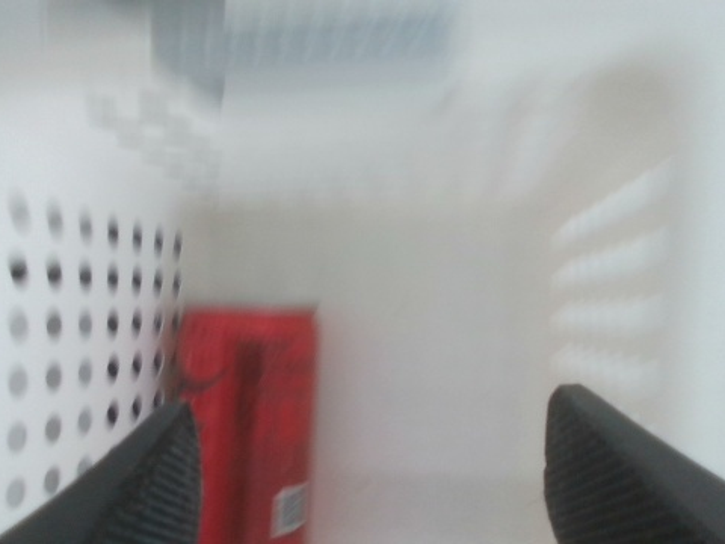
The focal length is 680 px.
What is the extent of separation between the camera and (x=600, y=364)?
0.272 meters

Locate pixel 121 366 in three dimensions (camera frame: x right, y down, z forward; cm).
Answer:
(-8.3, 3.2, 23.5)

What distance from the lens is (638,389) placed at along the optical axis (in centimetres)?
27.1

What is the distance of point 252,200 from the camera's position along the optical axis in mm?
297

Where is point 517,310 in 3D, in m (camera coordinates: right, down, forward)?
(0.062, 0.015, 0.275)

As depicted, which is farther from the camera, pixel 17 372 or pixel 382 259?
pixel 382 259

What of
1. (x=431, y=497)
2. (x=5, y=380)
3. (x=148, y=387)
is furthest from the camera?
(x=431, y=497)

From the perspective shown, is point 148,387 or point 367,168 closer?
point 148,387

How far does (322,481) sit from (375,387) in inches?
1.76

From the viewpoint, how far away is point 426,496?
276 millimetres

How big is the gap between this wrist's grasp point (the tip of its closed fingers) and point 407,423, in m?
0.163

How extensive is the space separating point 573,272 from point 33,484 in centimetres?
20.4

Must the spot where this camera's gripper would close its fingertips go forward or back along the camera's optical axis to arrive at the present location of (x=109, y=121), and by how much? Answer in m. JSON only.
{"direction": "forward", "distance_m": 0.084}

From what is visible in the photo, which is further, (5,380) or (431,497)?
(431,497)

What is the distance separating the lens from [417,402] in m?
0.279

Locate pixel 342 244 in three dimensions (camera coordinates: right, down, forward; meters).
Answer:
(-0.009, -0.012, 0.289)

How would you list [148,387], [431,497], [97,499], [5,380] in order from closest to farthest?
[97,499] → [5,380] → [148,387] → [431,497]

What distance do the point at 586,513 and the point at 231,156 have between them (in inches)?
9.08

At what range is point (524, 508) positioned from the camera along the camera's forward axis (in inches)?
10.63

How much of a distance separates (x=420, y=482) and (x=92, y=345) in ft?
0.454

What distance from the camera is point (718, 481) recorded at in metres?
0.086

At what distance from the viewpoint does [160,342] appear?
0.849ft

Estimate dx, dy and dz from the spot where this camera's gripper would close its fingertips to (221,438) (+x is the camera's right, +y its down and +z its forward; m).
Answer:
(-0.052, 0.027, 0.117)

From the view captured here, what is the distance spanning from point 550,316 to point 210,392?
0.135 metres

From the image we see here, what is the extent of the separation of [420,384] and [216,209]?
0.376 feet

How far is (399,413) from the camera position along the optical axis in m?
0.280

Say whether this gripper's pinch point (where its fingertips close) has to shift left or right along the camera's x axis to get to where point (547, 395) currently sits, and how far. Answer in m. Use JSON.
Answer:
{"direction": "right", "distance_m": 0.070}
